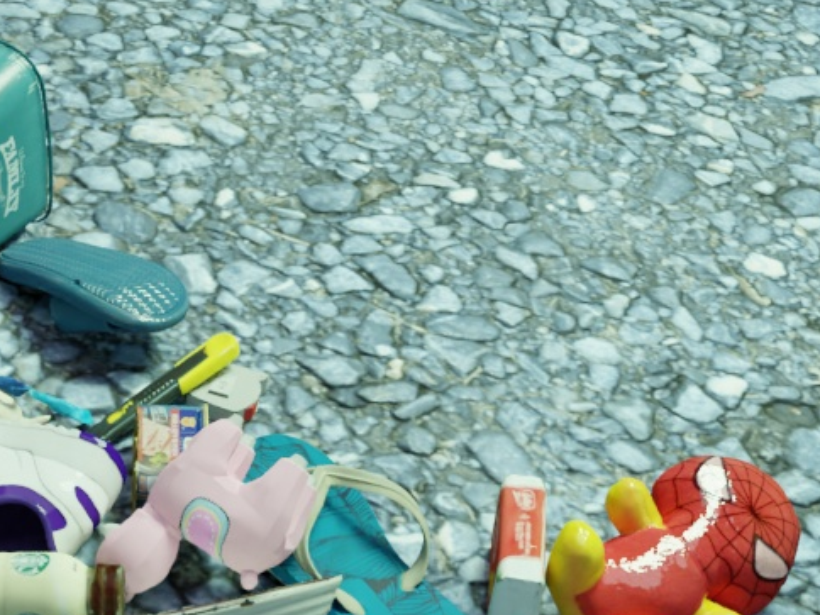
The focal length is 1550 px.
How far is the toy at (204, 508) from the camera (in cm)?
113.2
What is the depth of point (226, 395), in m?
1.304
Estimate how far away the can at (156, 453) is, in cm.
122.2
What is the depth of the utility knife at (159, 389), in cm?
128.5
